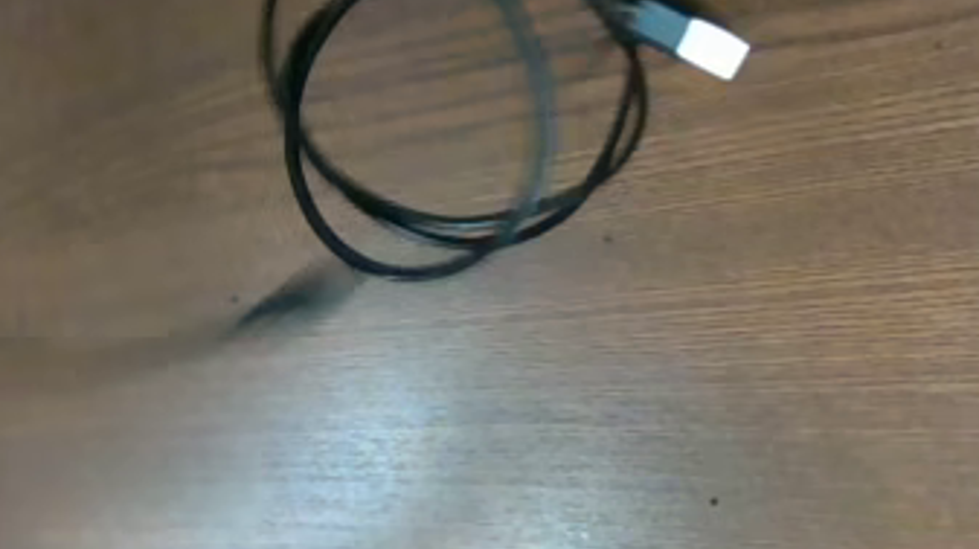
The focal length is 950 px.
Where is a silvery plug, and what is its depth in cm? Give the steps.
Location: (707, 47)
Edge pixels: (620, 3), (742, 64)
Size in the image = sqrt((742 - 620)^2 + (64 - 3)^2) = 136 px
True size ≈ 4.1 cm
Depth = focal length * true size / size in the image = 950 * 4.1 / 136 = 28.6 cm
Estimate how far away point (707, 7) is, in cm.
26.7
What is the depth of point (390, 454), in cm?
39.3
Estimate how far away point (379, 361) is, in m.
0.377
